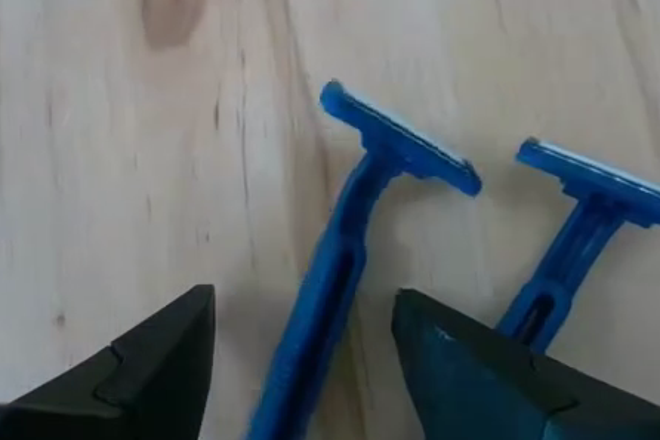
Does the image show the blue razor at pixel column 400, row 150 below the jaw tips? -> No.
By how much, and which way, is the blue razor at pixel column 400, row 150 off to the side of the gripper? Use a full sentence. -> To line the gripper up with the blue razor at pixel column 400, row 150, it needs to move 0.021 metres right.
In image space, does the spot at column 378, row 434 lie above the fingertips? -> No.
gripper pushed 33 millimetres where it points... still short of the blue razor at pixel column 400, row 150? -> no
